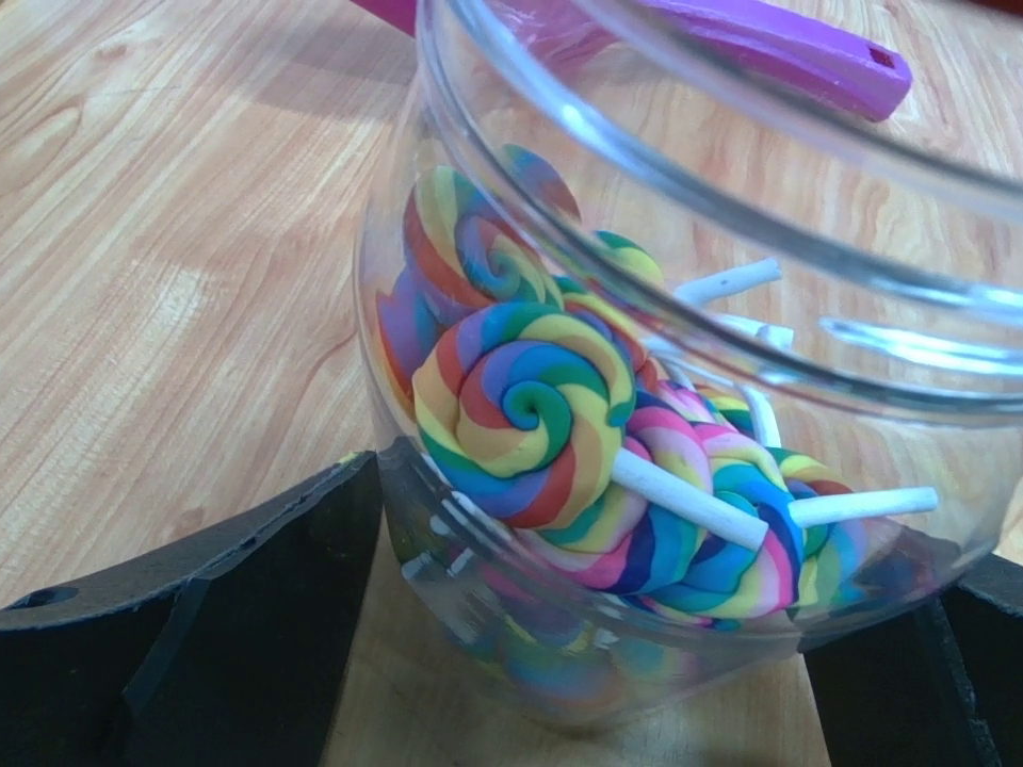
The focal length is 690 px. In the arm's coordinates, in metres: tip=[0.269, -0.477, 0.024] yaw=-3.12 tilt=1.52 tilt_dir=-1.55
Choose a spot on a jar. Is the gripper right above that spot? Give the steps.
Jar: pixel (733, 411)
Going straight down, the gripper lands at: (573, 501)
Gap right in the picture ≈ 0.015 m
Gap up in the picture ≈ -0.024 m (as if seen from straight overhead; perspective puts the point's pixel above the landing spot)
Picture right, in the arm's axes = (cos(yaw), sin(yaw)) = (cos(-3.12), sin(-3.12)) = (-1.000, -0.022)
Picture up, in the arm's axes = (-sin(yaw), cos(yaw)) = (0.022, -1.000)
Move = gap right × picture right + gap up × picture up = 0.015 × (-1.000, -0.022) + (-0.024) × (0.022, -1.000) = (-0.016, 0.024) m
New position = tip + move = (0.269, -0.477) + (-0.016, 0.024) = (0.253, -0.453) m
Length of the move = √((-0.016)² + 0.024²) = 0.029 m
Lined up (within 0.02 m)? 0.029 ≥ 0.02, so no
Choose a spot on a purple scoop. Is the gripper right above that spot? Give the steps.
Purple scoop: pixel (780, 44)
Going straight down, the gripper lands at: (573, 501)
Gap right in the picture ≈ 0.067 m
Gap up in the picture ≈ 0.162 m
Picture right, in the arm's axes = (cos(yaw), sin(yaw)) = (cos(-3.12), sin(-3.12)) = (-1.000, -0.022)
Picture up, in the arm's axes = (-sin(yaw), cos(yaw)) = (0.022, -1.000)
Move = gap right × picture right + gap up × picture up = 0.067 × (-1.000, -0.022) + 0.162 × (0.022, -1.000) = (-0.063, -0.163) m
New position = tip + move = (0.269, -0.477) + (-0.063, -0.163) = (0.206, -0.640) m
Length of the move = √((-0.063)² + (-0.163)²) = 0.175 m
Lined up (within 0.02 m)? 0.175 ≥ 0.02, so no
